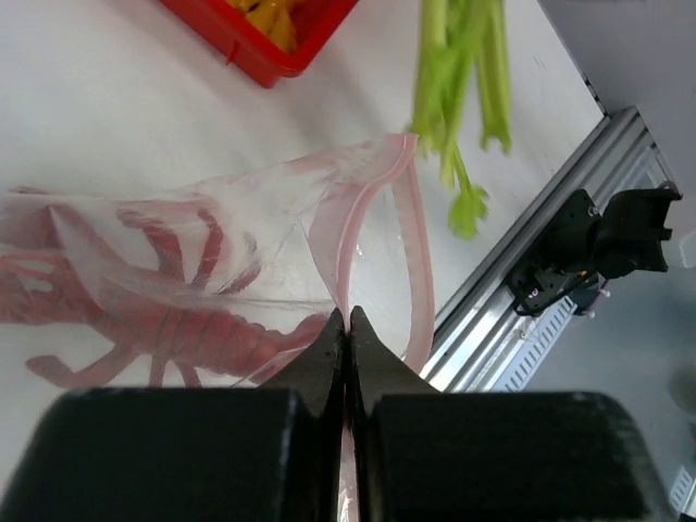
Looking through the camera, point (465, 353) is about 0.495 m away.
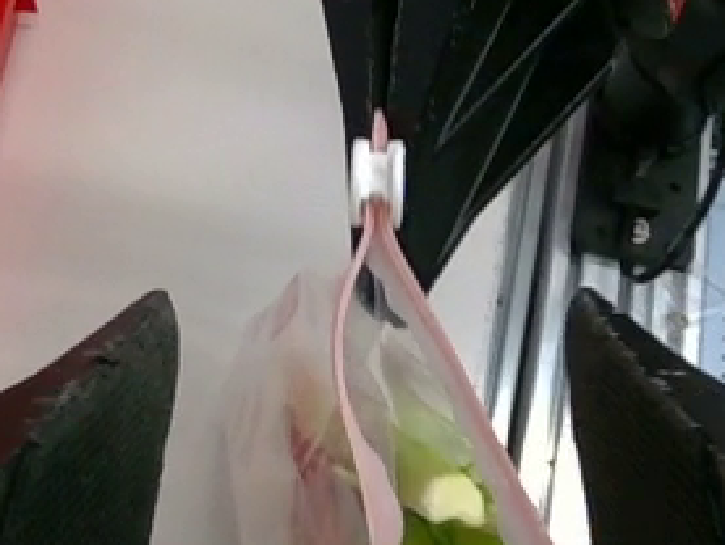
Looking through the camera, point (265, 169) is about 0.582 m away.
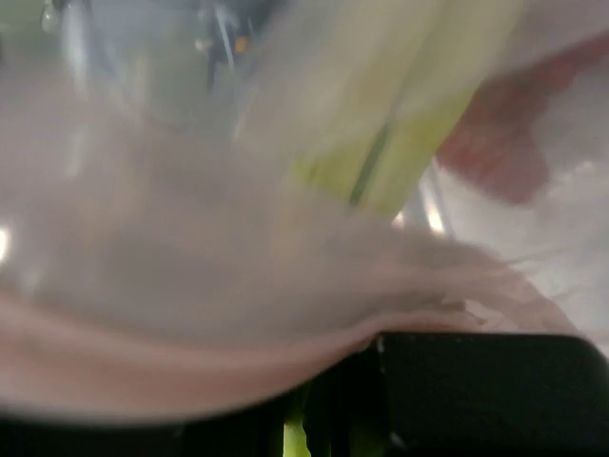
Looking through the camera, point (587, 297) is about 0.171 m away.
